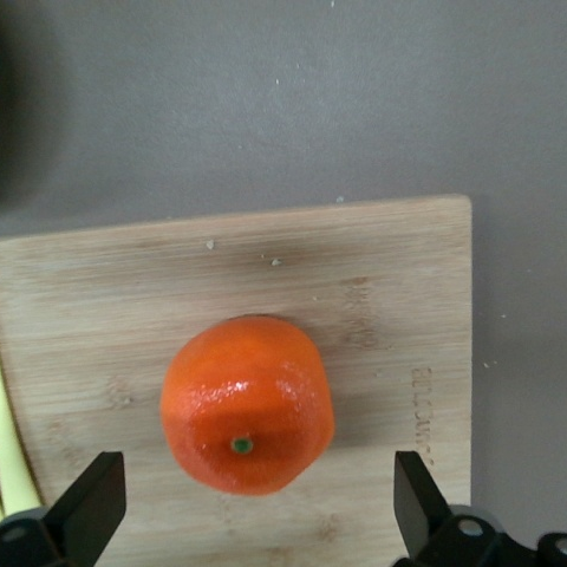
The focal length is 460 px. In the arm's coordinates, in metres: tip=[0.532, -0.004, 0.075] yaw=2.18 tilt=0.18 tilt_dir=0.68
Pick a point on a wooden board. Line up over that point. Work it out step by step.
Wooden board: pixel (95, 307)
Going straight down, the gripper lands at: (262, 446)
Gap right in the picture: about -0.081 m
Gap up in the picture: about 0.039 m
Picture right, in the arm's axes = (cos(yaw), sin(yaw)) = (cos(2.18), sin(2.18)) = (-0.572, 0.820)
Picture up, in the arm's axes = (-sin(yaw), cos(yaw)) = (-0.820, -0.572)
Move = gap right * picture right + gap up * picture up = -0.081 * (-0.572, 0.820) + 0.039 * (-0.820, -0.572) = (0.014, -0.089) m
Target = tip + move = (0.532, -0.004) + (0.014, -0.089) = (0.546, -0.093) m
Length of the move = sqrt(0.014^2 + (-0.089)^2) = 0.090 m
Lined up before moving (within 0.02 m)? 0.090 >= 0.02, so no
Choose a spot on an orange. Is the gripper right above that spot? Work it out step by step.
Orange: pixel (245, 402)
Going straight down, the gripper lands at: (262, 446)
Gap right in the picture: about -0.006 m
Gap up in the picture: about 0.018 m
Picture right, in the arm's axes = (cos(yaw), sin(yaw)) = (cos(2.18), sin(2.18)) = (-0.572, 0.820)
Picture up, in the arm's axes = (-sin(yaw), cos(yaw)) = (-0.820, -0.572)
Move = gap right * picture right + gap up * picture up = -0.006 * (-0.572, 0.820) + 0.018 * (-0.820, -0.572) = (-0.011, -0.015) m
Target = tip + move = (0.532, -0.004) + (-0.011, -0.015) = (0.521, -0.019) m
Length of the move = sqrt((-0.011)^2 + (-0.015)^2) = 0.019 m
Lined up (within 0.02 m)? 0.019 < 0.02, so yes
